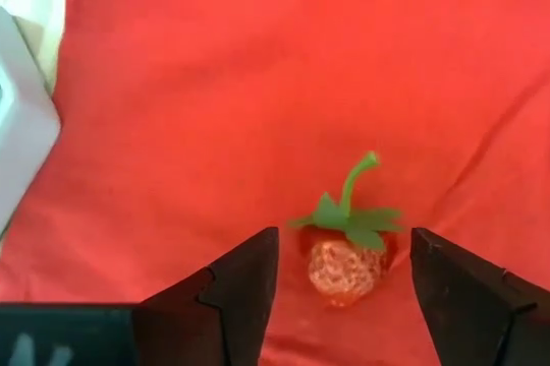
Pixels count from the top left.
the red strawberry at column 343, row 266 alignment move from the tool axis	0.0 cm left; 0.7 cm down
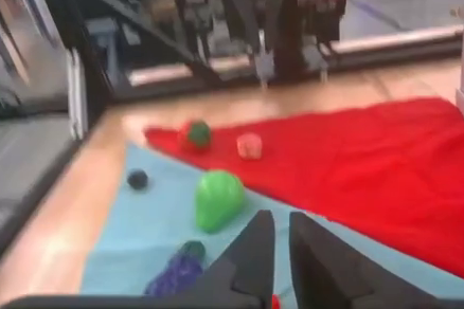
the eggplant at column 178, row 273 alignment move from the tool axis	6.3 cm left; 10.5 cm down
